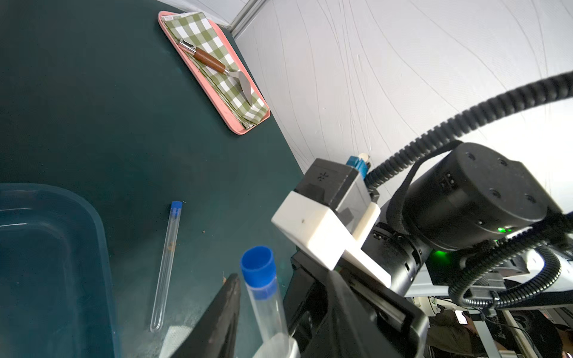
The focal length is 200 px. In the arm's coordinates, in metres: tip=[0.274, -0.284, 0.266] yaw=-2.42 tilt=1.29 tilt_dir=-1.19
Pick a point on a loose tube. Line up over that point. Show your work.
Loose tube: pixel (166, 266)
Going straight down, the gripper lands at: (112, 317)
Offset right in the image ≈ 0.039 m
Offset up in the image ≈ 0.058 m
Image right, in the arm's axes = (cos(yaw), sin(yaw)) = (cos(-2.42), sin(-2.42)) = (-0.751, -0.661)
Image up, in the arm's axes = (-sin(yaw), cos(yaw)) = (0.661, -0.751)
Move = offset right × image right + offset up × image up = 0.039 × (-0.751, -0.661) + 0.058 × (0.661, -0.751) = (0.009, -0.069) m
Target = tip + move = (0.274, -0.284) + (0.009, -0.069) = (0.283, -0.353) m
Length of the move = √(0.009² + (-0.069)²) = 0.070 m
Lined up before moving (within 0.02 m)? 0.070 ≥ 0.02, so no
